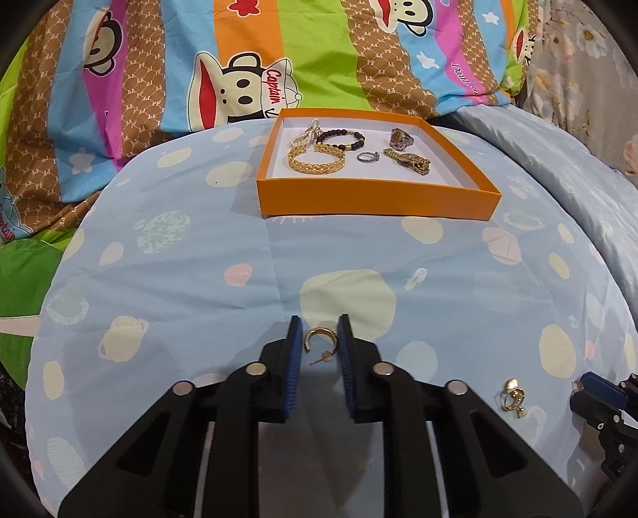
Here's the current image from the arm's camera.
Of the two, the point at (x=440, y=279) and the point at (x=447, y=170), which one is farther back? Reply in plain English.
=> Looks like the point at (x=447, y=170).
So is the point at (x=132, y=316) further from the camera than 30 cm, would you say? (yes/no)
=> No.
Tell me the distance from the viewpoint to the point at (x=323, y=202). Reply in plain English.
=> It's 18 cm away.
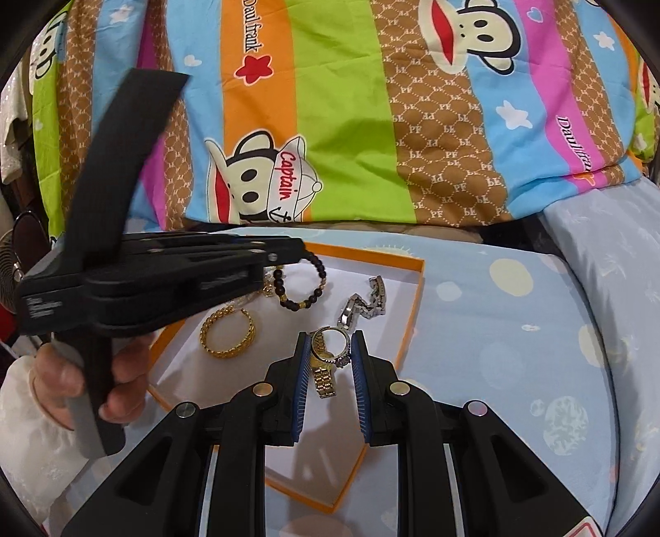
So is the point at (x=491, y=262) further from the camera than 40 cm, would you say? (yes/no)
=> No.
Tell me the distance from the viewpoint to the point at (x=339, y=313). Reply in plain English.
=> It's 23 cm away.
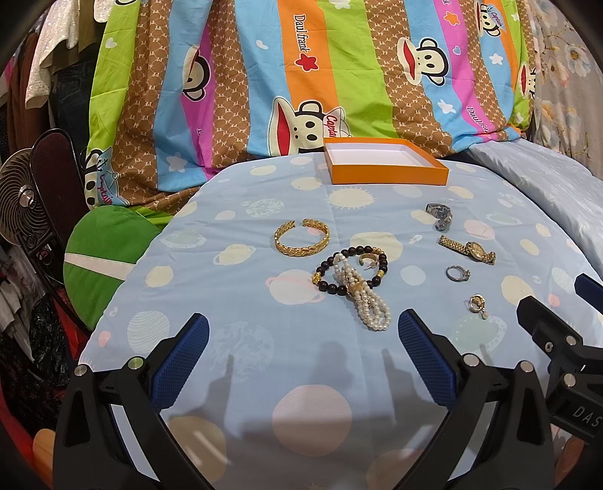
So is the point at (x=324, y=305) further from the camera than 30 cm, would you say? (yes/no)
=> No.
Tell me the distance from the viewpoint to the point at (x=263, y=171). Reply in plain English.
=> It's 43 cm away.
